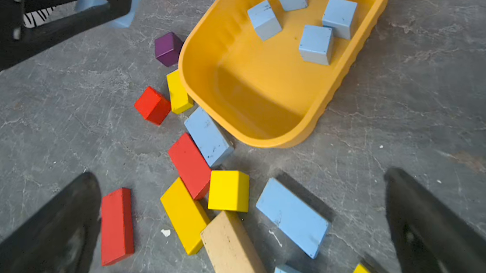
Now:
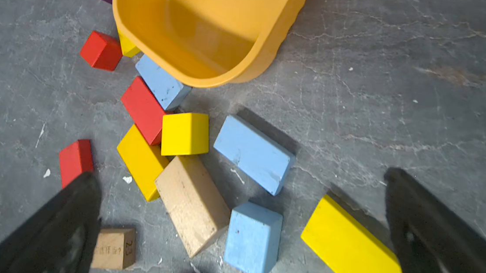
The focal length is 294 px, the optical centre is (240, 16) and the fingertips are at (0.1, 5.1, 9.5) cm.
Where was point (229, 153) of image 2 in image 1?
[271, 213]
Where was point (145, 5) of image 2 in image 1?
[200, 69]
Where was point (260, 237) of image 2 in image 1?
out of view
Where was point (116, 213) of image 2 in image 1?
[151, 266]
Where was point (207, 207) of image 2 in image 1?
[251, 264]
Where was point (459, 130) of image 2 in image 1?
[479, 212]
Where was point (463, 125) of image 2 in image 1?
[482, 207]
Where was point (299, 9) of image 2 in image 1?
[336, 89]
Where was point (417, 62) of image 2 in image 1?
[439, 146]
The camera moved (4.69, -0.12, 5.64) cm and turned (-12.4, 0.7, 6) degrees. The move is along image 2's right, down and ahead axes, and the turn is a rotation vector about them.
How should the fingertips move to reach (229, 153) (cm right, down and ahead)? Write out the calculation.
In image 1: (271, 213)
Lens distortion: small
With the camera's turn undone = (271, 213) rotated by (12.4, -0.7, -6) degrees = (279, 128)
Parallax in x = 279 - 229 = 50 px
Pixels from centre = 279 - 240 = 39 px
Depth = (focal length · move right - pixels from centre · move ahead) / parallax = (294 · 4.69 - 39 · 5.64) / 50 = (1378.86 - 219.96) / 50 = 1158.9 / 50 = 23.2 cm
Right of the camera ≈ -0.9 cm
Down from the camera ≈ 10.1 cm
Offset = (right, down, depth) - fingertips = (-0.9, 10.1, 23.2) - (0.1, 5.1, 9.5) = (-1.0, 5.0, 13.7) cm
Is that point where the fingertips would close? no
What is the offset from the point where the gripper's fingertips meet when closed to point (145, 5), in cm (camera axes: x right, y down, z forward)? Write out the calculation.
In image 1: (200, 69)
Lens distortion: small
With the camera's turn undone = (200, 69) rotated by (12.4, -0.7, -6) degrees = (199, 9)
Parallax in x = 199 - 145 = 54 px
Pixels from centre = 199 - 240 = -41 px
Depth = (focal length · move right - pixels from centre · move ahead) / parallax = (294 · 4.69 - (-41) · 5.64) / 54 = (1378.86 - (-231.24)) / 54 = 1610.1 / 54 = 29.8 cm
Right of the camera = (x - centre x) · depth / focal length = (145 - 240) · 29.8 / 294 = -9.6 cm
Down from the camera = (y - centre y) · depth / focal length = (5 - 16) · 29.8 / 294 = -1.1 cm
Offset = (right, down, depth) - fingertips = (-9.6, -1.1, 29.8) - (0.1, 5.1, 9.5) = (-9.7, -6.2, 20.3) cm
Is that point where the fingertips would close? no
